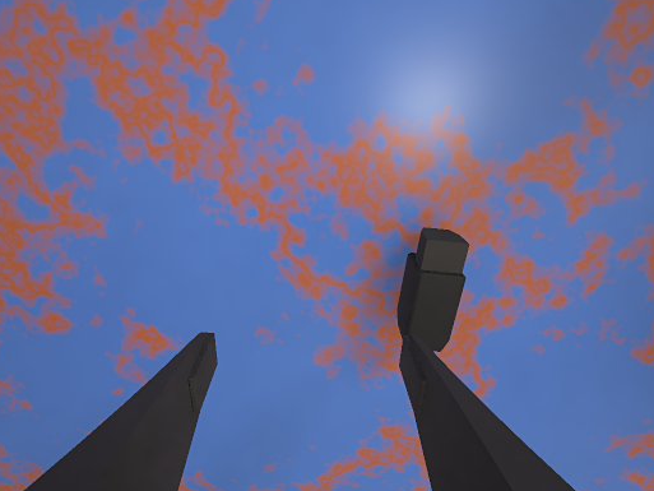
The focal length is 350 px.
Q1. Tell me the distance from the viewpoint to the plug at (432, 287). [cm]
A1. Roughly 12.0 cm

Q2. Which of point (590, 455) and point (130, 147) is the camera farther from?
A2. Point (590, 455)

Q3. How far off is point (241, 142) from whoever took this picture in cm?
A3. Roughly 12.3 cm

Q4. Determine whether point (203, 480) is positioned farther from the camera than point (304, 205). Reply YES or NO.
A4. YES

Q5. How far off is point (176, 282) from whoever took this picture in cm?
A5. Roughly 14.3 cm

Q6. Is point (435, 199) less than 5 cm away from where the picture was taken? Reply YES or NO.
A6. NO

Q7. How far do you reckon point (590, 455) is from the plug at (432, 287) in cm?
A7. Roughly 13.9 cm

